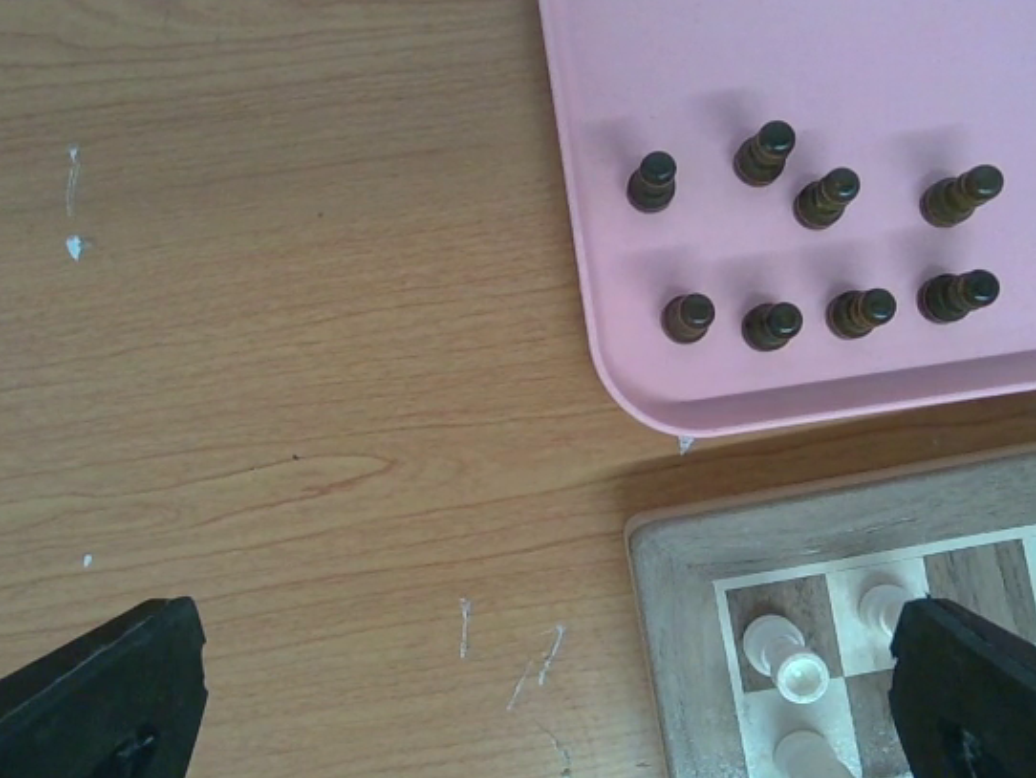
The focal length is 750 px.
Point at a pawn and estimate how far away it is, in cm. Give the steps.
Position in the image: (952, 199)
Edge pixels: (922, 213), (1002, 181)
Size in pixels = sqrt((1002 - 922)^2 + (213 - 181)^2) = 86 px
Actual size: about 2.6 cm
Depth = focal length * actual size / size in pixels = 750 * 2.6 / 86 = 22.7 cm
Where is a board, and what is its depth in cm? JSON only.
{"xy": [1019, 540], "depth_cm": 21.8}
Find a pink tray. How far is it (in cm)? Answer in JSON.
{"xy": [935, 46], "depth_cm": 25.0}
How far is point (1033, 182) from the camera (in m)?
0.247
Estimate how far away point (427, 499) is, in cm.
24.8
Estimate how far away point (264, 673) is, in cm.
24.6
